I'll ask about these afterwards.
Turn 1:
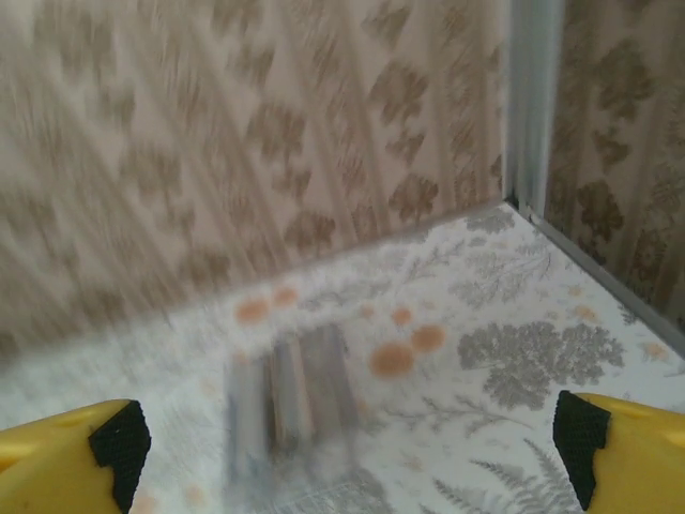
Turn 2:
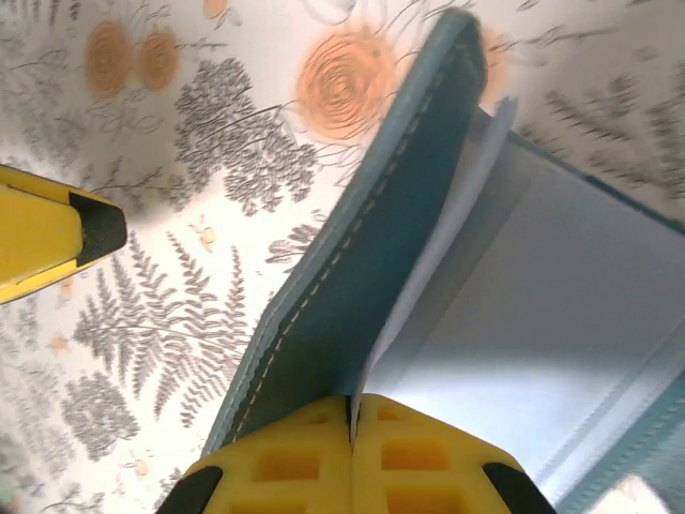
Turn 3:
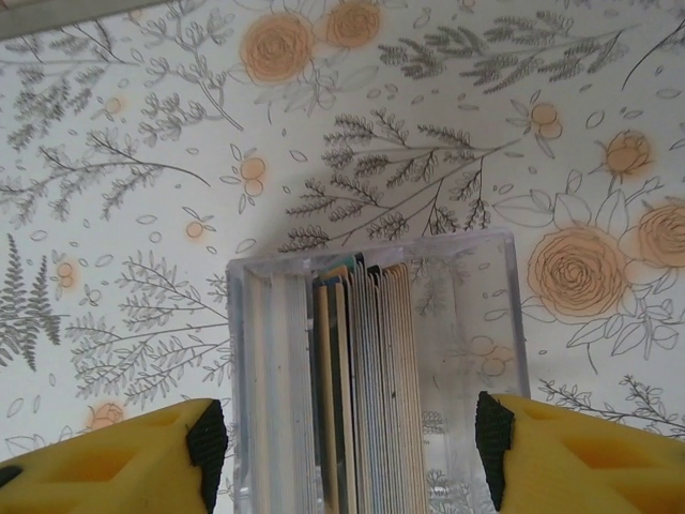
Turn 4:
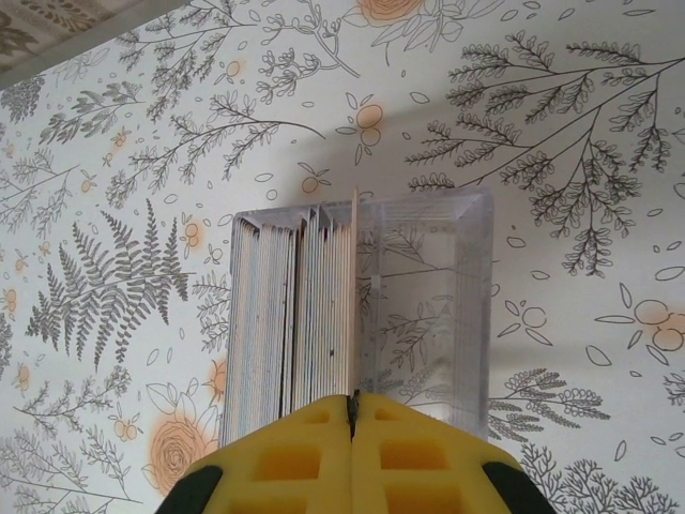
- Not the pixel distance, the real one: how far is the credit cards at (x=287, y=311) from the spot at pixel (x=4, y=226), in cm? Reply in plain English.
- The credit cards at (x=287, y=311) and the spot at pixel (x=4, y=226) are 31.4 centimetres apart.
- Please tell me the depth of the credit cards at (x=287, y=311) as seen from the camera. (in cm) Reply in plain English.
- In this image, the depth of the credit cards at (x=287, y=311) is roughly 13.1 centimetres.
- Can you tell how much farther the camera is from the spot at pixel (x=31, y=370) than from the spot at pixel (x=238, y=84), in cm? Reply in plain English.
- The camera's distance to the spot at pixel (x=31, y=370) is greater than its distance to the spot at pixel (x=238, y=84) by 5.7 centimetres.
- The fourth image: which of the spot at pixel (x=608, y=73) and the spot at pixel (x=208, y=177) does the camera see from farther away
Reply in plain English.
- Of the spot at pixel (x=608, y=73) and the spot at pixel (x=208, y=177), the one sitting further away is the spot at pixel (x=208, y=177).
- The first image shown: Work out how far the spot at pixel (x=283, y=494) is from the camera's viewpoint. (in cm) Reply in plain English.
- The estimated depth of the spot at pixel (x=283, y=494) from the camera is 31.5 centimetres.
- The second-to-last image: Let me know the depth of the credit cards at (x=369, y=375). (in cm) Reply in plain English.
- The distance from the camera to the credit cards at (x=369, y=375) comes out to 12.2 centimetres.
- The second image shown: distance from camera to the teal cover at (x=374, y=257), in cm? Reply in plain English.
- The camera is separated from the teal cover at (x=374, y=257) by 10.0 centimetres.
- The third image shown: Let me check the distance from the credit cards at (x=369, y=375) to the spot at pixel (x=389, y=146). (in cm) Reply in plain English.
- A string stretched from the credit cards at (x=369, y=375) to the spot at pixel (x=389, y=146) would measure 11.7 centimetres.
